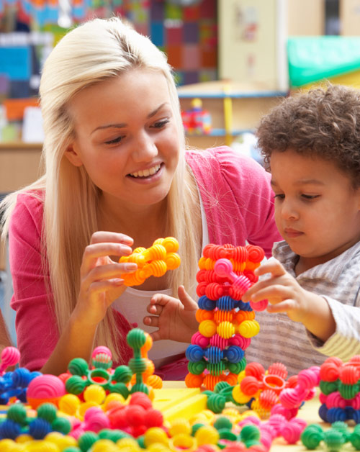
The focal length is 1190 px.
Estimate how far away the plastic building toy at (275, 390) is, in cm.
123.2
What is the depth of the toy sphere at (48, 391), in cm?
120.2
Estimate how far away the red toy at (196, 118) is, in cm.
397.7
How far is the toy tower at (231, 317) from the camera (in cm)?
131.7
